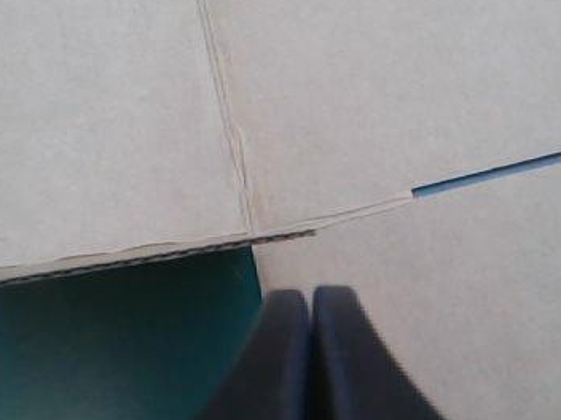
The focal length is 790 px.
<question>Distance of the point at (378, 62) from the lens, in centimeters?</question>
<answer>28.2 cm.</answer>
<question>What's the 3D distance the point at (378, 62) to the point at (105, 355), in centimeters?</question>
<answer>13.9 cm.</answer>
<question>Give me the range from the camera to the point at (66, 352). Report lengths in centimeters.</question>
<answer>27.1 cm.</answer>
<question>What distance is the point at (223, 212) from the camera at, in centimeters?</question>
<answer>27.0 cm.</answer>
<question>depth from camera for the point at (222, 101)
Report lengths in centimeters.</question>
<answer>28.4 cm.</answer>
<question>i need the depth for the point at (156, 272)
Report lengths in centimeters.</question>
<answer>27.4 cm.</answer>
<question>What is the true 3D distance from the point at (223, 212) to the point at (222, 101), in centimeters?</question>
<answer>4.3 cm.</answer>
